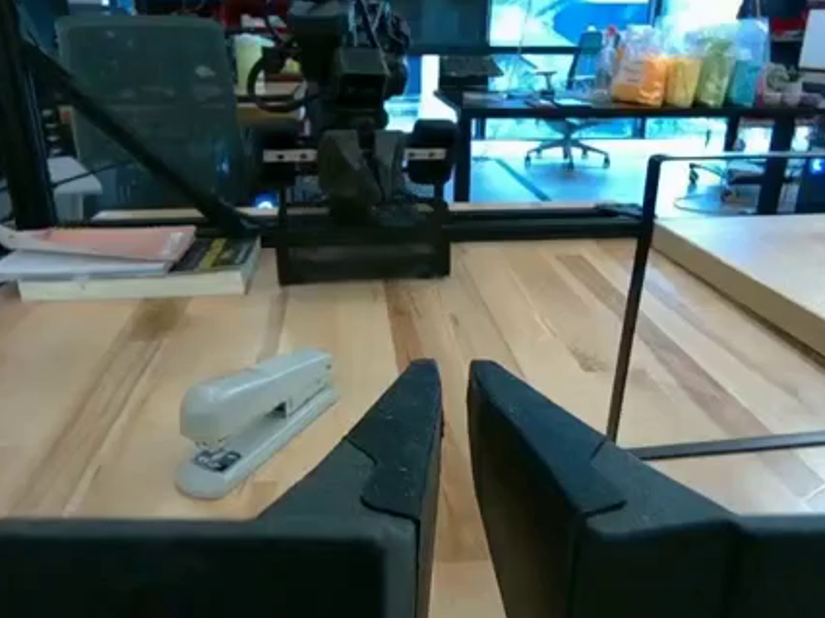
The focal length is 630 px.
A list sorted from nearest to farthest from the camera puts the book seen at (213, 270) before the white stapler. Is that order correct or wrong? wrong
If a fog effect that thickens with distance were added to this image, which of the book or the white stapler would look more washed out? the book
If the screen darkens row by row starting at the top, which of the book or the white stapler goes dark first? the book
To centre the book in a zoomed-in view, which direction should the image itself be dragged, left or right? right
